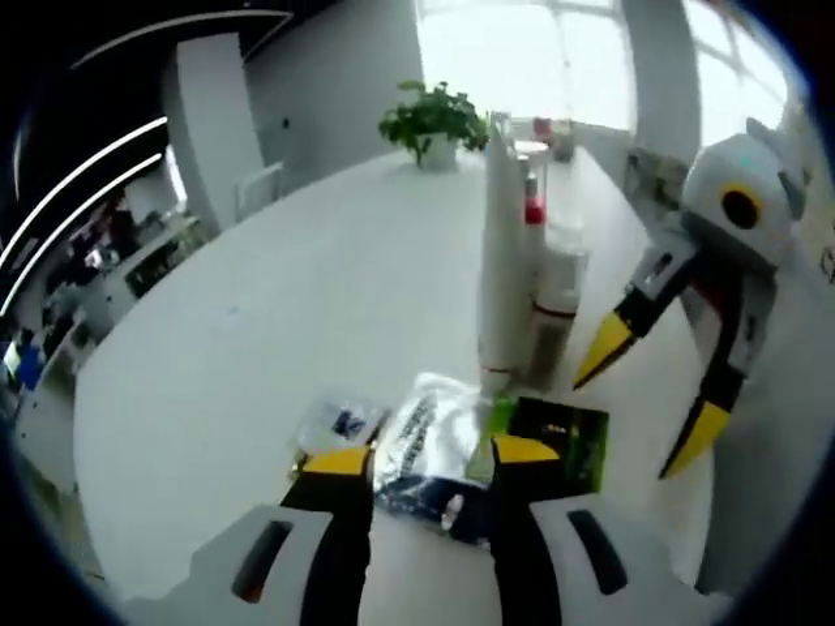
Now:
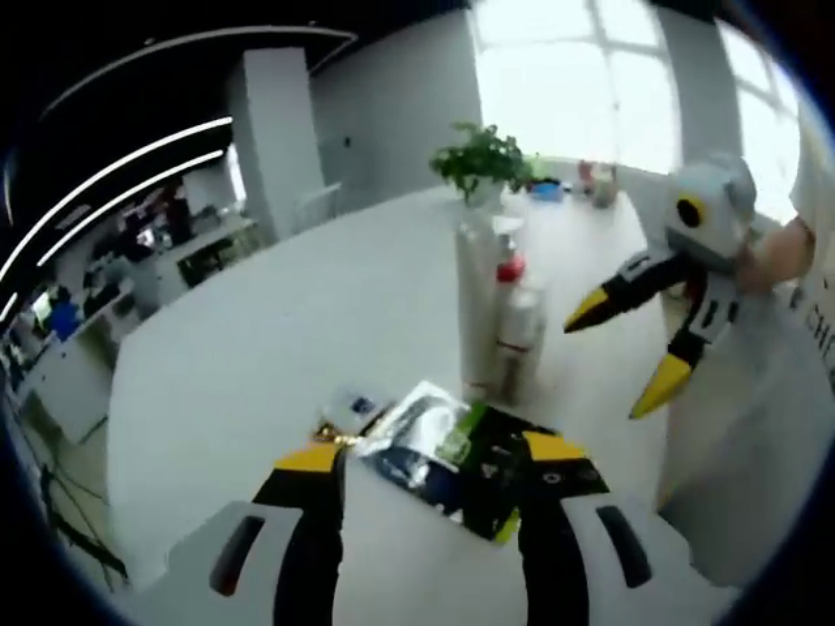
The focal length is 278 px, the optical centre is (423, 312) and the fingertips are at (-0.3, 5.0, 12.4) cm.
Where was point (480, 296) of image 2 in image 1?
[516, 242]
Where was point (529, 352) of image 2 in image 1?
[572, 319]
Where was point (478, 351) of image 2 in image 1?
[504, 322]
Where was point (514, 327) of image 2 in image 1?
[555, 286]
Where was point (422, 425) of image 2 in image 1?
[436, 438]
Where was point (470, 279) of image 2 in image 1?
[504, 221]
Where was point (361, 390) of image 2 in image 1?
[343, 400]
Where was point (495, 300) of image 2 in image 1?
[530, 248]
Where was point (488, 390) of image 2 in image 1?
[512, 375]
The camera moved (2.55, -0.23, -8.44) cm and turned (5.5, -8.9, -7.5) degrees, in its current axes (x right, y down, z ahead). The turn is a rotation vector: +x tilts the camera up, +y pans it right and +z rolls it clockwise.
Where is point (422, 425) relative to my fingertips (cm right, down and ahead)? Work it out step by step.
Match in image 1: (436, 438)
Lens distortion: small
Corrected for the turn = (436, 438) rotated by (-5.5, 8.9, 7.5) degrees = (462, 478)
Disparity in y = 478 - 425 = 53 px
Pixels from centre = 478 - 312 = 166 px
Depth = (focal length × move down - pixels from centre × move ahead) / disparity = (278 × (-0.23) - 166 × (-8.44)) / 53 = (-63.94 - (-1401.04)) / 53 = 1337.1 / 53 = 25.2 cm
Right of the camera ≈ -0.2 cm
Down from the camera ≈ 11.0 cm
Offset = (right, down, depth) - fingertips = (-0.2, 11.0, 25.2) - (-0.3, 5.0, 12.4) = (0.1, 6.0, 12.8) cm
If I closed now, would that point be between the fingertips? no
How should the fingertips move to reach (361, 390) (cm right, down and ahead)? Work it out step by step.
Match in image 1: (343, 400)
Lens distortion: small
Corrected for the turn = (343, 400) rotated by (-5.5, 8.9, 7.5) degrees = (374, 418)
Disparity in y = 418 - 390 = 28 px
Pixels from centre = 418 - 312 = 106 px
Depth = (focal length × move down - pixels from centre × move ahead) / disparity = (278 × (-0.23) - 106 × (-8.44)) / 28 = (-63.94 - (-894.64)) / 28 = 830.7 / 28 = 29.7 cm
Right of the camera ≈ -7.0 cm
Down from the camera ≈ 8.8 cm
Offset = (right, down, depth) - fingertips = (-7.0, 8.8, 29.7) - (-0.3, 5.0, 12.4) = (-6.7, 3.8, 17.3) cm
If I closed now, would that point be between the fingertips? no
